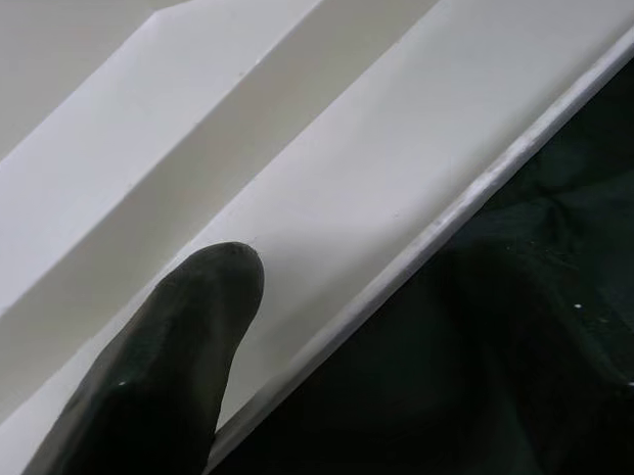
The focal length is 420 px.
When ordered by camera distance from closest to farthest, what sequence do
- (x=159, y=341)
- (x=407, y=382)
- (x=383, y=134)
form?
(x=159, y=341) → (x=407, y=382) → (x=383, y=134)

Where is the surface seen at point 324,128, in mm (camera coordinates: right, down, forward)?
(3, -35, 134)

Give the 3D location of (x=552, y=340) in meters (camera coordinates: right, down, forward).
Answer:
(0.036, 0.016, 0.062)

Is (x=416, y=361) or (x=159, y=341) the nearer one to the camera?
(x=159, y=341)

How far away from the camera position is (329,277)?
109mm

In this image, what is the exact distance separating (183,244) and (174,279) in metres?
0.063

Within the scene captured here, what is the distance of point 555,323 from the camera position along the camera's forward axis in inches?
2.46

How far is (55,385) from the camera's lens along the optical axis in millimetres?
134

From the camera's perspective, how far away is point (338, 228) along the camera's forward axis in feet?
0.381

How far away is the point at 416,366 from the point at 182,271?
0.189ft

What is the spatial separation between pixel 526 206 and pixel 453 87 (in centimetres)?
4.1

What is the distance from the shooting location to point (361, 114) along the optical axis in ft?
0.427

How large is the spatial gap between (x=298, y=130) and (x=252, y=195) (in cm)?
2.6

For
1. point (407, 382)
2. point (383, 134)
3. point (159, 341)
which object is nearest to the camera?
point (159, 341)

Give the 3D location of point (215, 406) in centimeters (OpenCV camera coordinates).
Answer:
(-1.7, 2.8, 6.9)

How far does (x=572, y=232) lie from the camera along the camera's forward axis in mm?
102

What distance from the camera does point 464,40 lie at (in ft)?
0.405

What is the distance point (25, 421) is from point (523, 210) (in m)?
0.162

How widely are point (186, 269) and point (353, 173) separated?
2.42 inches

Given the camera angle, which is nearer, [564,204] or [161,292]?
[161,292]

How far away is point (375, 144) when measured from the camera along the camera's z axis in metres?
0.124

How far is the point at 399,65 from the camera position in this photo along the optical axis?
13.1 centimetres

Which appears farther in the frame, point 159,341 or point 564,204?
point 564,204
